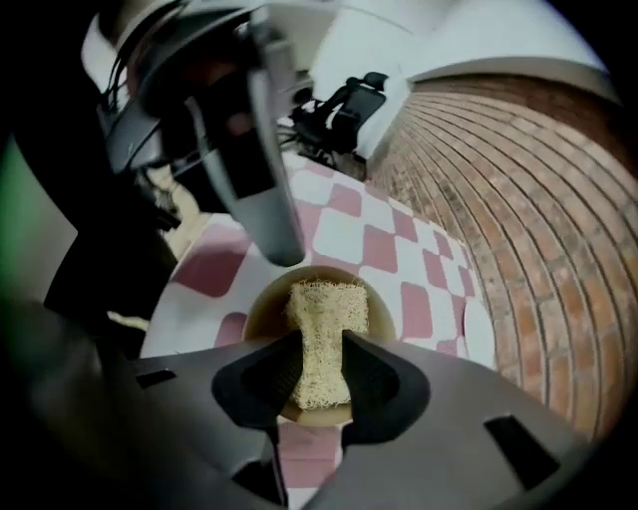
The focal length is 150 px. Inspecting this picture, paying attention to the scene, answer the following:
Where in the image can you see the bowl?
(381, 300)

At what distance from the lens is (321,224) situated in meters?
0.220

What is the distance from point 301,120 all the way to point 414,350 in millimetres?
2094

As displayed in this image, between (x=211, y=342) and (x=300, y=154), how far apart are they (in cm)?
206.2

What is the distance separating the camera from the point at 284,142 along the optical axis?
5.696ft

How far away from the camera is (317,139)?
1170mm

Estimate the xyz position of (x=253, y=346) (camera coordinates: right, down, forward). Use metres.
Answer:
(-0.037, 0.048, 0.072)

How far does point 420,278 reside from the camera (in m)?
0.232

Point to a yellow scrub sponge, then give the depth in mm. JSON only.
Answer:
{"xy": [324, 313], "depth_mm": 115}

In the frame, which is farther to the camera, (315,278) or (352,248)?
(352,248)

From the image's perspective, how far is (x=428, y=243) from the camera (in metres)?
0.295

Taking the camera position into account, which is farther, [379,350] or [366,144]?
[366,144]

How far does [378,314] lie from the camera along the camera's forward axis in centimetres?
12.1

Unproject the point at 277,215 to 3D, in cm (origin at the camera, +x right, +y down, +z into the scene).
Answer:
(-2.2, -2.1, 7.2)

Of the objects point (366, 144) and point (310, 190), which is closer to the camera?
point (310, 190)

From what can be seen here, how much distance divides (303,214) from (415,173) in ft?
3.152

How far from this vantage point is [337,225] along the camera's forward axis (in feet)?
0.753

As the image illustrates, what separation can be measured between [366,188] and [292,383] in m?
0.357

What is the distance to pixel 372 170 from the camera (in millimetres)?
1698
